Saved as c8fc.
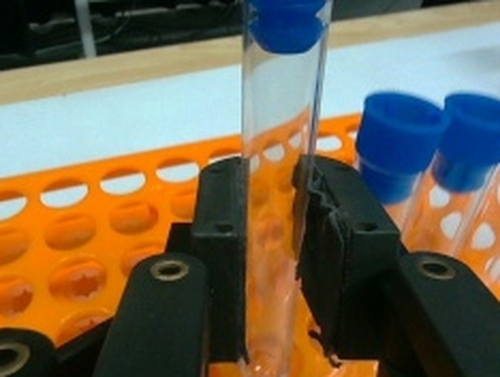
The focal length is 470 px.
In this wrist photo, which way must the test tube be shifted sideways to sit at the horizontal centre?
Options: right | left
left
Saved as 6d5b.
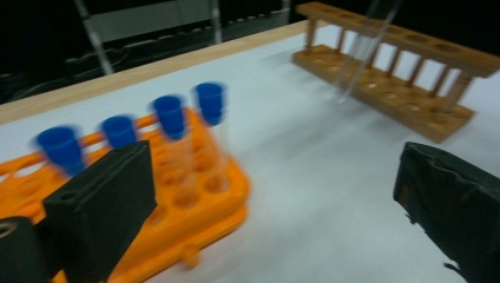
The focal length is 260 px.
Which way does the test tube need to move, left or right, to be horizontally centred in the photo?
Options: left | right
right
